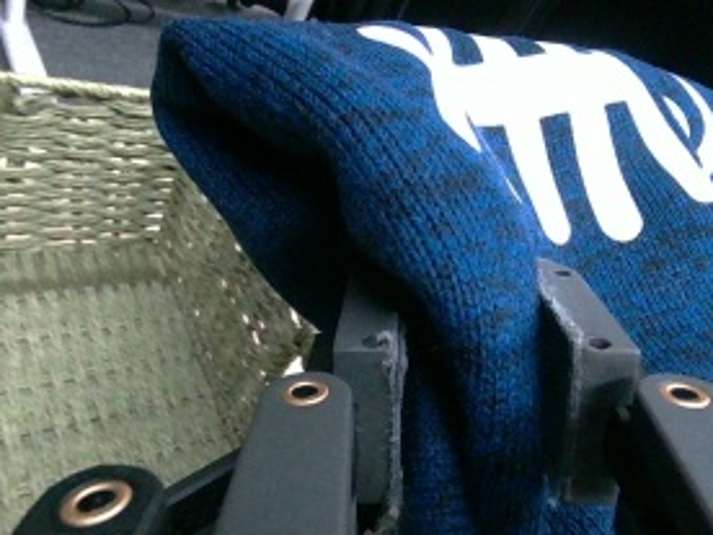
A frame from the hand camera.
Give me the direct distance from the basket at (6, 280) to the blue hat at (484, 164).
31.4 cm

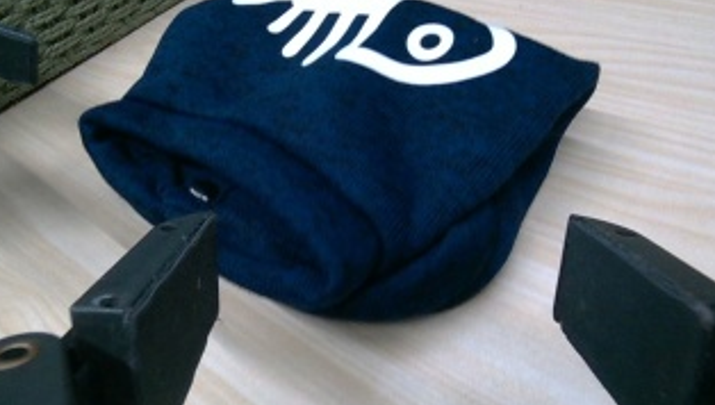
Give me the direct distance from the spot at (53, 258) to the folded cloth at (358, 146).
15.9 cm

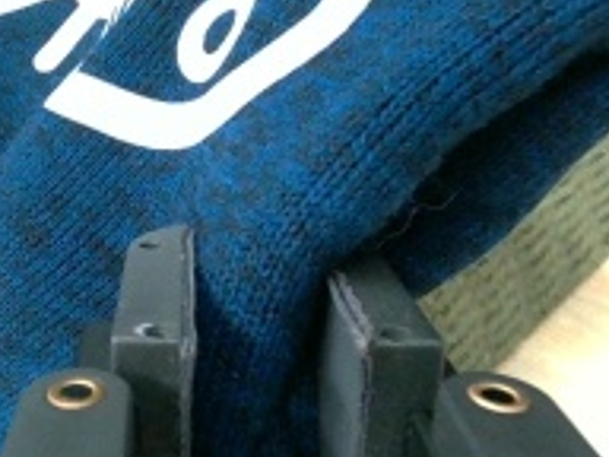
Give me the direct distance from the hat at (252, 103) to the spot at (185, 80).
2.5 cm

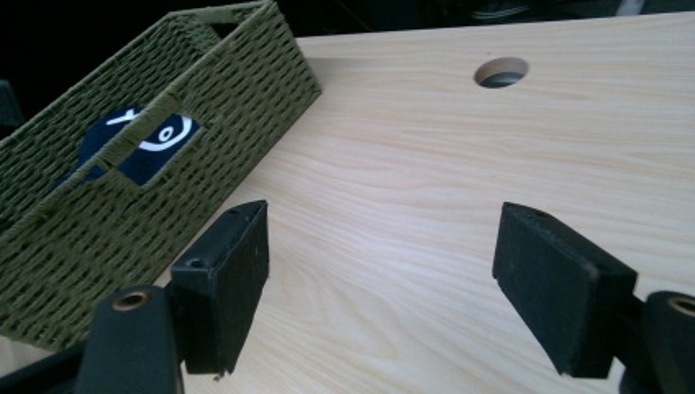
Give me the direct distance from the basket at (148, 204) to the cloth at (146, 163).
10.4 cm

